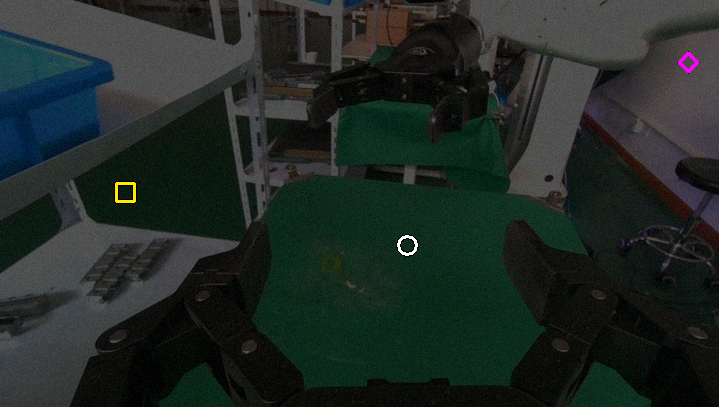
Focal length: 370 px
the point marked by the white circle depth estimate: 2 ft
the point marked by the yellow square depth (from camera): 7 ft
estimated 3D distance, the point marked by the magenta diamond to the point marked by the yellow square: 12 ft
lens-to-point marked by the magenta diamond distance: 8 ft
